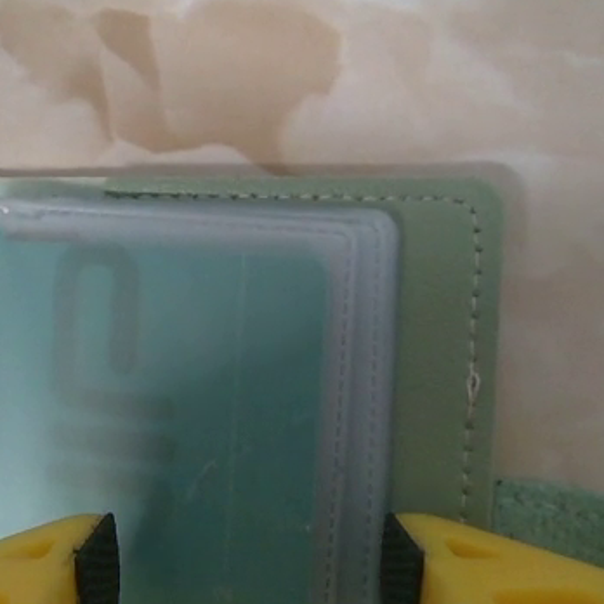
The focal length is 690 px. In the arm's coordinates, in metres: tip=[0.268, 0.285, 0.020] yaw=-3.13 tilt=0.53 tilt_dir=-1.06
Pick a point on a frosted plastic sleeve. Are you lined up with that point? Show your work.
Frosted plastic sleeve: at (368, 387)
Going straight down, the gripper lands at: (257, 540)
Offset right in the picture ≈ 0.016 m
Offset up in the picture ≈ 0.023 m
Picture right, in the arm's axes = (cos(yaw), sin(yaw)) = (cos(-3.13), sin(-3.13)) = (-1.000, -0.012)
Picture up, in the arm's axes = (-sin(yaw), cos(yaw)) = (0.012, -1.000)
Move = offset right × picture right + offset up × picture up = 0.016 × (-1.000, -0.012) + 0.023 × (0.012, -1.000) = (-0.016, -0.023) m
Target = tip + move = (0.268, 0.285) + (-0.016, -0.023) = (0.252, 0.262) m
Length of the move = √((-0.016)² + (-0.023)²) = 0.028 m
Lined up (within 0.02 m)? 0.028 ≥ 0.02, so no
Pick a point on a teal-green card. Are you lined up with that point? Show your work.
Teal-green card: at (186, 405)
Going straight down, the gripper lands at: (257, 540)
Offset right in the picture ≈ -0.010 m
Offset up in the picture ≈ 0.019 m
Picture right, in the arm's axes = (cos(yaw), sin(yaw)) = (cos(-3.13), sin(-3.13)) = (-1.000, -0.012)
Picture up, in the arm's axes = (-sin(yaw), cos(yaw)) = (0.012, -1.000)
Move = offset right × picture right + offset up × picture up = -0.010 × (-1.000, -0.012) + 0.019 × (0.012, -1.000) = (0.010, -0.019) m
Target = tip + move = (0.268, 0.285) + (0.010, -0.019) = (0.278, 0.266) m
Length of the move = √(0.010² + (-0.019)²) = 0.021 m
Lined up (within 0.02 m)? 0.021 ≥ 0.02, so no
